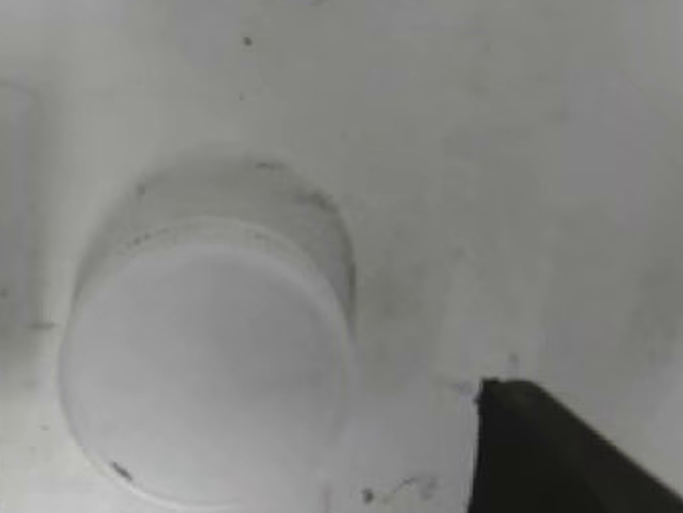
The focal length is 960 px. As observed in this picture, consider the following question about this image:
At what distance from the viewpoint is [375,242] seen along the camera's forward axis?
0.418ft

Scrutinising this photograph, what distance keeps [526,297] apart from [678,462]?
0.035 metres

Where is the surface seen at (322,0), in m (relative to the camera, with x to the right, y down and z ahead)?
(-0.002, -0.031, 0.116)

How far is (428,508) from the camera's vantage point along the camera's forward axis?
14.2 centimetres

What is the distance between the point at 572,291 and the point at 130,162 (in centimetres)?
6.1

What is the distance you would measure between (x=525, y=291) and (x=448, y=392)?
1.8cm

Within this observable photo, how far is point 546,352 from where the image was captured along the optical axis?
13.6cm

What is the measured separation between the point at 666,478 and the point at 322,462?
0.049 meters

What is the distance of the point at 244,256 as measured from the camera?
0.126m

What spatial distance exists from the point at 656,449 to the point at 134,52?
9.1 cm

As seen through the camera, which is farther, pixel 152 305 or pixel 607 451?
pixel 152 305

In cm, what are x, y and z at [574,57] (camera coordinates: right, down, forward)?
(2.8, -2.4, 12.2)

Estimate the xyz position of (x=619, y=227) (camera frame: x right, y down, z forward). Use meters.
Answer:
(0.036, -0.004, 0.130)

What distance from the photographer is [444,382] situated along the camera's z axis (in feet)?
0.445

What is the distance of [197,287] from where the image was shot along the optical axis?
127mm

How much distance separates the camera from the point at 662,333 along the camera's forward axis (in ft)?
0.447

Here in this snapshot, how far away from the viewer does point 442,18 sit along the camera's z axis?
0.118 metres

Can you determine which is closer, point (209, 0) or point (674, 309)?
point (209, 0)

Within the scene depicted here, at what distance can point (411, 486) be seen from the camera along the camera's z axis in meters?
0.141

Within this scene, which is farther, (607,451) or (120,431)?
(120,431)

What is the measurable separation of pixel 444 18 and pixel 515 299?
3.9 centimetres
